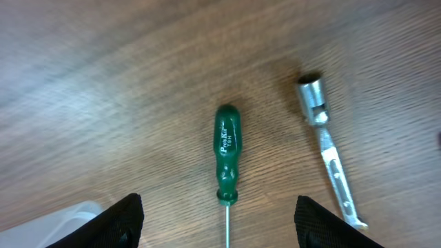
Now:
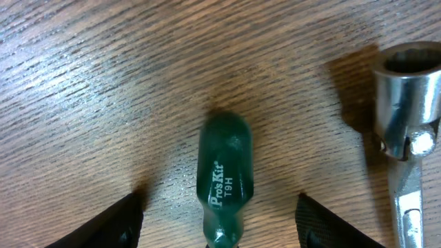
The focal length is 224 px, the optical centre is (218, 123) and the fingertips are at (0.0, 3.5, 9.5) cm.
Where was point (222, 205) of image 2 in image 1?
[226, 152]
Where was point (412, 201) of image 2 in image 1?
[331, 154]
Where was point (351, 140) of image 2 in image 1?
[295, 121]
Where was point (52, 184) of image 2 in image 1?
[127, 152]
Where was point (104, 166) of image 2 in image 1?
[159, 139]
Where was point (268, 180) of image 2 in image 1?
[252, 146]
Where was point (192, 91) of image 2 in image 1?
[210, 96]
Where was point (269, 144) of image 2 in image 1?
[251, 124]
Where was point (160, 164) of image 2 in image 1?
[191, 137]
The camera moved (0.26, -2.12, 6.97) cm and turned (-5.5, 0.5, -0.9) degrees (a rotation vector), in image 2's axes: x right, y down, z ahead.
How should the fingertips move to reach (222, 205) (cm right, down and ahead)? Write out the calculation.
Match in image 1: (226, 152)
Lens distortion: small
Corrected for the turn = (226, 152) rotated by (5.5, -0.5, 0.9) degrees = (224, 130)
Shift in y = 130 - 205 = -75 px
Pixels from centre = 130 - 123 = 7 px
Depth = (focal length * move down - pixels from centre * move ahead) / shift = (224 * (-2.12) - 7 * 6.97) / (-75) = (-474.88 - 48.79) / (-75) = -523.67 / (-75) = 7.0 cm
Right of the camera = (x - centre x) * depth / focal length = (222 - 218) * 7.0 / 224 = 0.1 cm
Down from the camera = (y - centre y) * depth / focal length = (205 - 123) * 7.0 / 224 = 2.6 cm
Offset = (right, down, depth) - fingertips = (0.1, 2.6, 7.0) - (0.0, 3.5, 9.5) = (0.1, -0.9, -2.5) cm
Between the fingers? no
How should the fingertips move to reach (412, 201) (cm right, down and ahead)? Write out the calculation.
Match in image 1: (331, 154)
Lens distortion: small
Corrected for the turn = (331, 154) rotated by (5.5, -0.5, 0.9) degrees = (327, 134)
Shift in x = 327 - 412 = -85 px
Pixels from centre = 327 - 218 = 109 px
Depth = (focal length * move right - pixels from centre * move ahead) / shift = (224 * 0.26 - 109 * 6.97) / (-85) = (58.24 - 759.73) / (-85) = -701.49 / (-85) = 8.3 cm
Right of the camera = (x - centre x) * depth / focal length = (412 - 218) * 8.3 / 224 = 7.2 cm
Down from the camera = (y - centre y) * depth / focal length = (201 - 123) * 8.3 / 224 = 2.9 cm
Offset = (right, down, depth) - fingertips = (7.2, 2.9, 8.3) - (0.0, 3.5, 9.5) = (7.2, -0.6, -1.2) cm
Between the fingers? no
